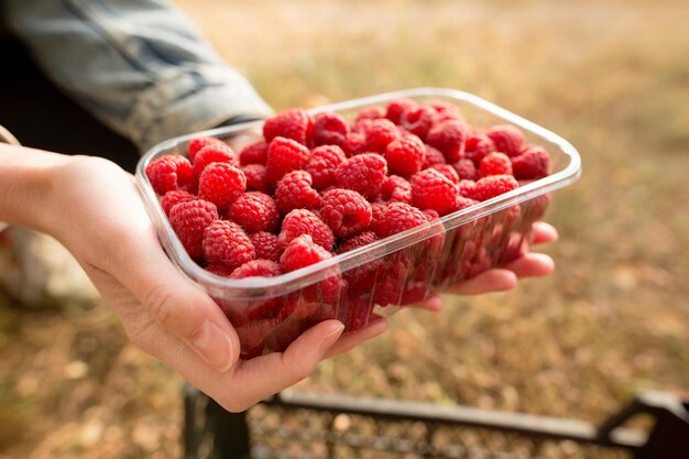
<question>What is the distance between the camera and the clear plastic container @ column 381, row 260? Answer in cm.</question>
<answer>36.8 cm</answer>
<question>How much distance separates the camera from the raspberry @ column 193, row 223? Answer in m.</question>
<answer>0.359 m</answer>
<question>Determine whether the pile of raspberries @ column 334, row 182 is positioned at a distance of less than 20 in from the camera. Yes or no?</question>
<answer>Yes</answer>
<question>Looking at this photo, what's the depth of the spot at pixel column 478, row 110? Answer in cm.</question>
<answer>49.2 cm</answer>
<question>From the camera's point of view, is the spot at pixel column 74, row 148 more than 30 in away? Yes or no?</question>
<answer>No</answer>
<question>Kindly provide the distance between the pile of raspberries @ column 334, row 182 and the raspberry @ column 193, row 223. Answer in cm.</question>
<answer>6.8 cm</answer>
